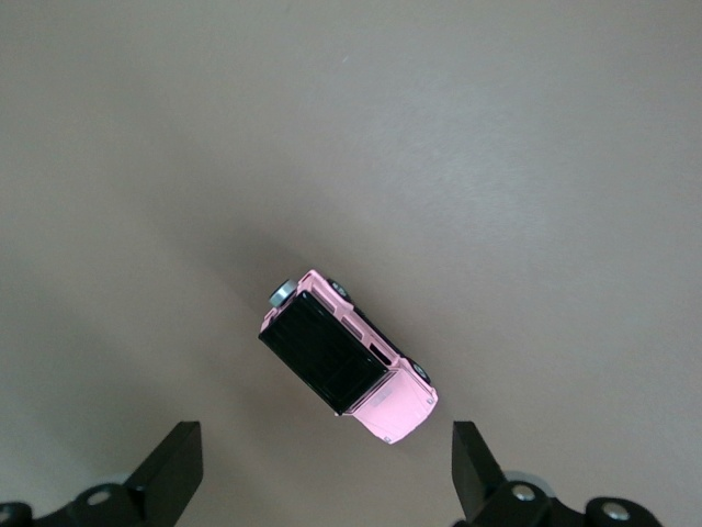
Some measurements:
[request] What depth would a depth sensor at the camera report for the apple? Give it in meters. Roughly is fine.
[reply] not found
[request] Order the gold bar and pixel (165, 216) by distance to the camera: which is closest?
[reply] not found
